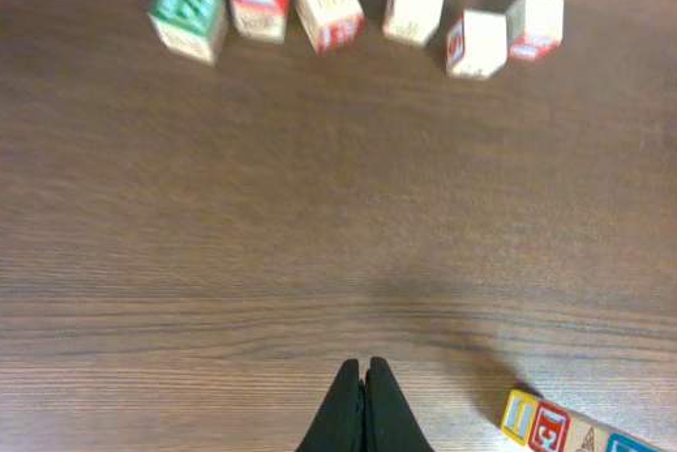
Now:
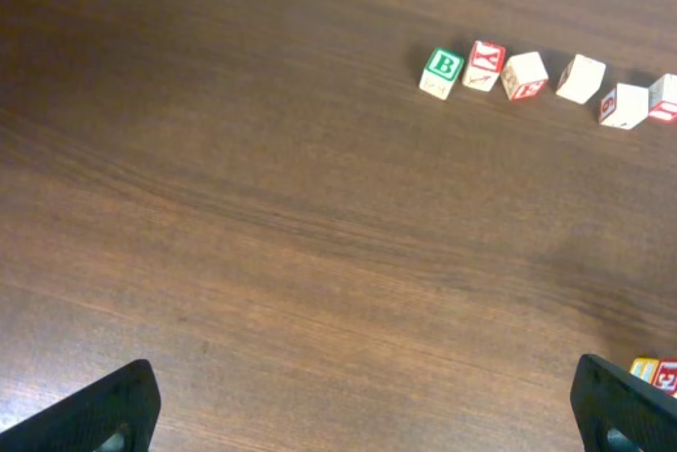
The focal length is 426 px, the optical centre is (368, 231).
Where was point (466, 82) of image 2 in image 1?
[241, 28]
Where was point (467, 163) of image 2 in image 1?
[262, 164]
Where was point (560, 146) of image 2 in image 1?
[396, 115]
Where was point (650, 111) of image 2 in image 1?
[510, 48]
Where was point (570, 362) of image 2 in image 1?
[436, 415]
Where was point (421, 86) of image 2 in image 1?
[167, 43]
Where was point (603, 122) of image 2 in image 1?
[452, 69]
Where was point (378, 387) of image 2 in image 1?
out of view
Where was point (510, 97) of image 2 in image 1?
[315, 45]
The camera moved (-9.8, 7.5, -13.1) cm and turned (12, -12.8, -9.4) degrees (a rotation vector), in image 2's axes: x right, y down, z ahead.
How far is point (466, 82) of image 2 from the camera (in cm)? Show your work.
Same point in image 1: (241, 28)
Lens distortion: small
Corrected for the turn = (241, 28) rotated by (-12, 12.8, 9.4) degrees = (369, 125)
Disparity in x = 369 − 466 = -97 px
Pixels from centre = 369 − 368 = 1 px
Depth = (focal length × move right − pixels from centre × move ahead) / disparity = (426 × (-9.8) − 1 × (-13.1)) / (-97) = (-4174.8 − (-13.1)) / (-97) = -4161.7 / (-97) = 42.9 cm
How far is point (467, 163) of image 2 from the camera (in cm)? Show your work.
Same point in image 1: (262, 164)
Lens distortion: small
Corrected for the turn = (262, 164) rotated by (-12, 12.8, 9.4) degrees = (365, 246)
Disparity in x = 365 − 467 = -102 px
Pixels from centre = 365 − 368 = -3 px
Depth = (focal length × move right − pixels from centre × move ahead) / disparity = (426 × (-9.8) − (-3) × (-13.1)) / (-102) = (-4174.8 − 39.3) / (-102) = -4214.1 / (-102) = 41.3 cm
